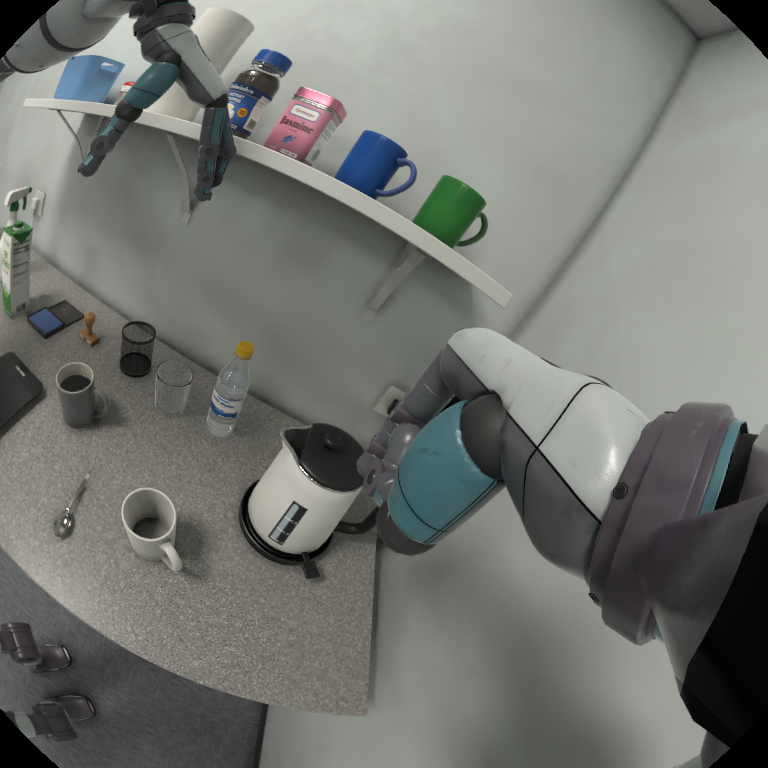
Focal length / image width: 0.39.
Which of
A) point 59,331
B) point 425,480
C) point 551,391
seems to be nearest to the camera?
point 551,391

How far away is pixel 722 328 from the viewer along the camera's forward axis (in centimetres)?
18.5

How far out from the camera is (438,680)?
0.289 m

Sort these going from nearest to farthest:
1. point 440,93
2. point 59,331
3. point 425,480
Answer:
point 425,480 → point 440,93 → point 59,331

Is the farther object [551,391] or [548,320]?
[548,320]

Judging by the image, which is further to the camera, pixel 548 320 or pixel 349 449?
pixel 548 320

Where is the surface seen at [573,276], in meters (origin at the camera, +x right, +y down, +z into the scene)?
(0.383, -0.217, 0.503)

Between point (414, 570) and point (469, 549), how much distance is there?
15.1 cm

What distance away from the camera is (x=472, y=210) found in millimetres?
370

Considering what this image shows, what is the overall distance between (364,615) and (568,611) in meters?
0.352

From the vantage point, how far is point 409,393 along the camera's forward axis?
0.180 meters

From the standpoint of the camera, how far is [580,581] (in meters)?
0.235

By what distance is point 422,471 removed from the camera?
101mm

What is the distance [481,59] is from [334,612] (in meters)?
1.069

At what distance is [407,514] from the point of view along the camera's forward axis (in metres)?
0.107

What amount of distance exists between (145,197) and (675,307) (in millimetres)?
1035

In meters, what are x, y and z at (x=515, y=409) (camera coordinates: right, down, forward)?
(0.039, 0.008, 0.085)

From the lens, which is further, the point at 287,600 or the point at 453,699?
the point at 287,600

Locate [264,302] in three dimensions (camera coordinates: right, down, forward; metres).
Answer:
(-0.259, -0.177, 0.606)

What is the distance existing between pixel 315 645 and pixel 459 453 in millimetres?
477

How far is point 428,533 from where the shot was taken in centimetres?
10.6

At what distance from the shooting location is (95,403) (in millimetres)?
378

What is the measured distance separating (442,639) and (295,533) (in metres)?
0.285
